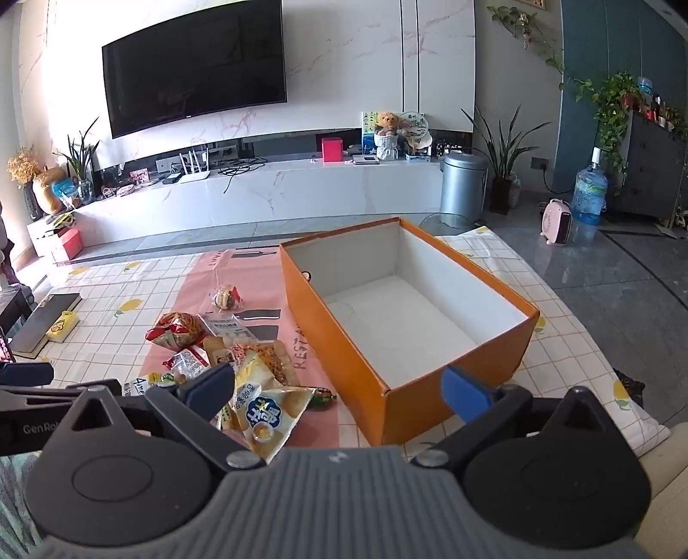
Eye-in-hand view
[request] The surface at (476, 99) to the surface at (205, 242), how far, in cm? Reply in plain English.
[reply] My estimate is 190 cm.
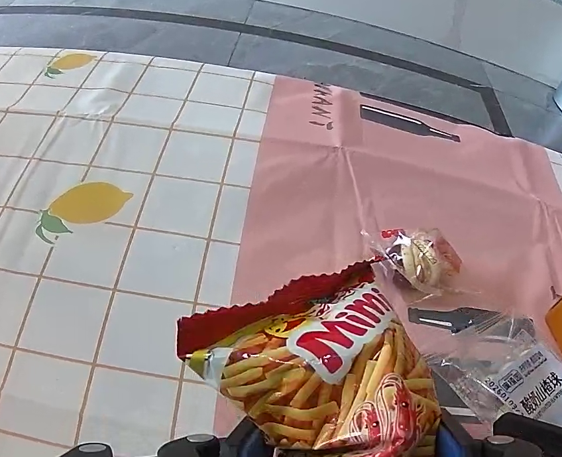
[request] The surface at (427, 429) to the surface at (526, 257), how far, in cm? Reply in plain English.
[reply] My estimate is 29 cm.
